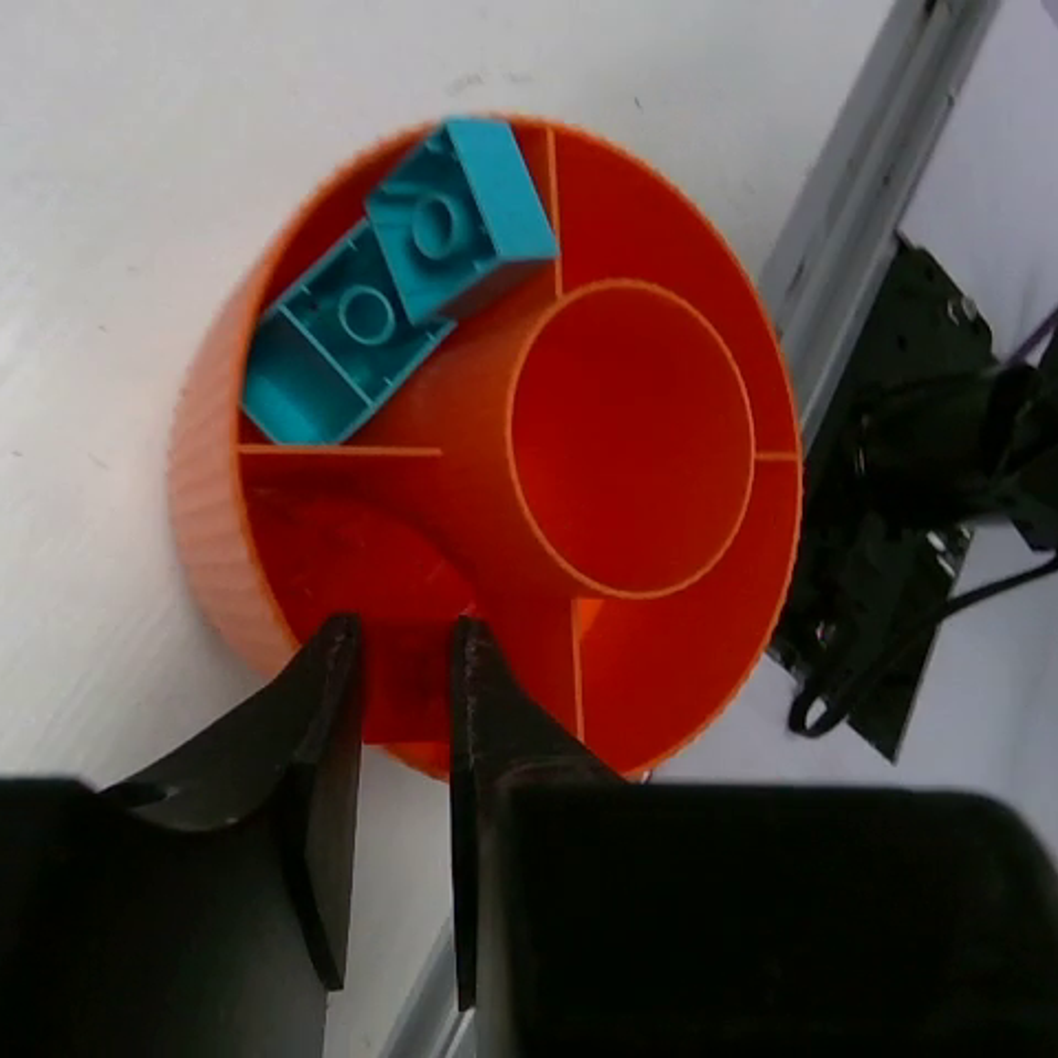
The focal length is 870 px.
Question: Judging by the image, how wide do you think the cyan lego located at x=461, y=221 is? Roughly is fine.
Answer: Approx. 4 centimeters.

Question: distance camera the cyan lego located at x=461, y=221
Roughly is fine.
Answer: Approx. 18 centimeters.

